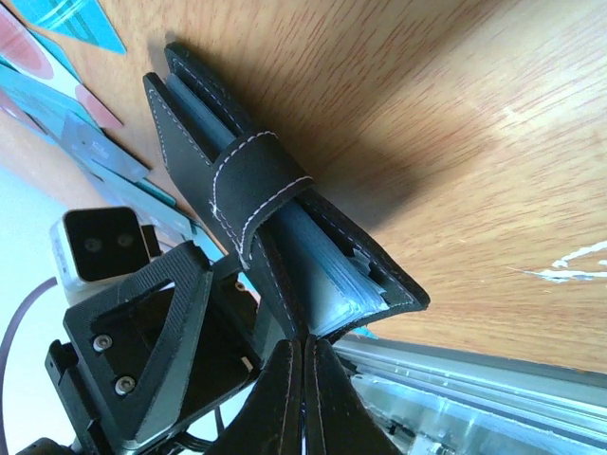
The photo places the point at (466, 395) at a depth of 30.8 cm.
The Euclidean distance from the point at (466, 395) to the point at (538, 252) measures 25.1 cm.
Between the point at (519, 314) and the point at (253, 136), the more distant from the lens is the point at (519, 314).
The depth at the point at (67, 108) is 20.2 cm.
The point at (132, 41) lies at roughly 12.0 cm from the camera.
The point at (516, 258) is at a depth of 11.5 cm.
The distance between the lens and the point at (538, 252) is 10.8 cm.
